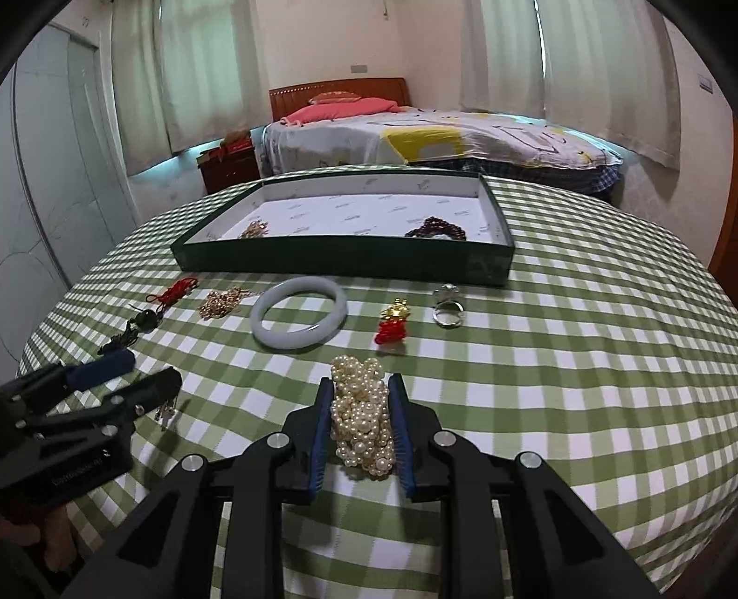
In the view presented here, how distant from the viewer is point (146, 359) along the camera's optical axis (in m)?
0.174

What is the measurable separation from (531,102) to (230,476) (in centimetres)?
208.3

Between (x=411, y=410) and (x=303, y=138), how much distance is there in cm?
128.4

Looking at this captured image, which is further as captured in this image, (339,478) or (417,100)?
(417,100)

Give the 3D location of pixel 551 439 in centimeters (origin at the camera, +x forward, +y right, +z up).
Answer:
(10.8, 9.1, -6.7)

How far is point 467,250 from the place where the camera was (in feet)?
0.624

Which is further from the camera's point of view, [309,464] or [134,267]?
[134,267]

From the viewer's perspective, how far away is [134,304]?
24.2 centimetres

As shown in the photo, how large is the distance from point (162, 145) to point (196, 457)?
2642 millimetres

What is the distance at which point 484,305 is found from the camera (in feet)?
0.624

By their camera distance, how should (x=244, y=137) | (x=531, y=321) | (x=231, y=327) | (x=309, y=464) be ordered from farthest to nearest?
(x=244, y=137) → (x=231, y=327) → (x=531, y=321) → (x=309, y=464)

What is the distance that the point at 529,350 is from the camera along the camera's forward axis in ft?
0.506

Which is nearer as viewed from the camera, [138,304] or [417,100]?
[138,304]

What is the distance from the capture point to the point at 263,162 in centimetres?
222.1

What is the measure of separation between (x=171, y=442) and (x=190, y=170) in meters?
2.684

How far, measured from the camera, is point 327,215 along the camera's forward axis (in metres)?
0.340

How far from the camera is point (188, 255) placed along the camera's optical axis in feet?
0.846

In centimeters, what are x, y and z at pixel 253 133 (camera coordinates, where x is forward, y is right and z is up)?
(204.1, -98.4, 146.7)

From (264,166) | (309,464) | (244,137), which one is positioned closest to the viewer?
(309,464)

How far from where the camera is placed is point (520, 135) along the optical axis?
0.835 meters

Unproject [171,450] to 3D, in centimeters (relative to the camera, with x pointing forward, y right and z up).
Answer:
(11.6, -11.2, -8.4)

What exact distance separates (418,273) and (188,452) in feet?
0.643

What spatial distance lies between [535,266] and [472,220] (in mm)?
100
